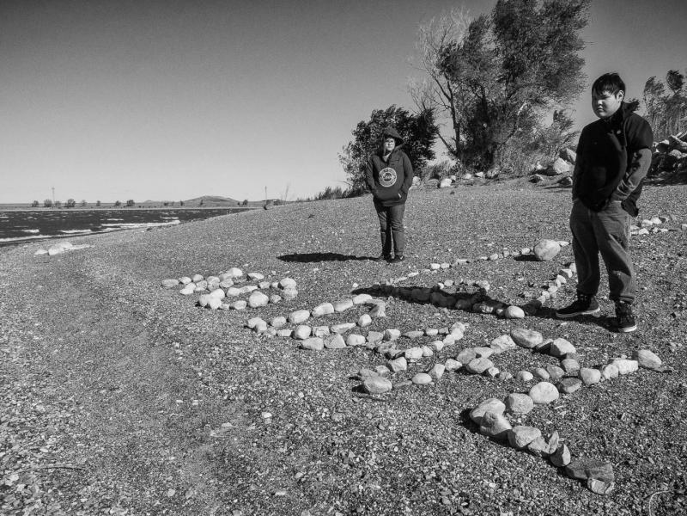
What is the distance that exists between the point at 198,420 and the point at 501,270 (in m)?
4.58

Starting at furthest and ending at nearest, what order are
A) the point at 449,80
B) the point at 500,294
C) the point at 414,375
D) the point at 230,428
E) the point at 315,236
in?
the point at 449,80, the point at 315,236, the point at 500,294, the point at 414,375, the point at 230,428

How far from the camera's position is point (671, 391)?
307 cm

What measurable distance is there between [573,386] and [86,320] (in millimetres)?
5498

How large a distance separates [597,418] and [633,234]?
17.7 ft

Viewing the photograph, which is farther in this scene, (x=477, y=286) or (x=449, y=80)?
(x=449, y=80)

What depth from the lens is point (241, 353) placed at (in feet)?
13.8

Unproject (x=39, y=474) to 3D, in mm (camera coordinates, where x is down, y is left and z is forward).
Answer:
(1242, 1751, 2551)

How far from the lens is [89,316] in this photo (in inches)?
227

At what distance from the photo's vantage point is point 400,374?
3.73 m

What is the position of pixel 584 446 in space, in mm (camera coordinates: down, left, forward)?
(1113, -1423, 2619)

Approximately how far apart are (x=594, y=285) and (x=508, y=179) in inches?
584

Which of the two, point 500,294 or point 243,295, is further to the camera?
point 243,295

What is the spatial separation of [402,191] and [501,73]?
18934mm

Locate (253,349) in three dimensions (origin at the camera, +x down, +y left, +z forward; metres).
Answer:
(0.89, 0.87, 4.31)

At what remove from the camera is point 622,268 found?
3953 millimetres

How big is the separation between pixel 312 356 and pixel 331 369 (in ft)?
1.13

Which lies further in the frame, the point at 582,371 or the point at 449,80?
the point at 449,80

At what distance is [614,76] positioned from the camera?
370 centimetres

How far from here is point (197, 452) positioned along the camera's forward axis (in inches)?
108

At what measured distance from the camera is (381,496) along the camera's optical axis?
7.53ft

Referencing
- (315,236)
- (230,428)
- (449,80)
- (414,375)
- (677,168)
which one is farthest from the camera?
(449,80)

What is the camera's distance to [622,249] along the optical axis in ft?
12.9
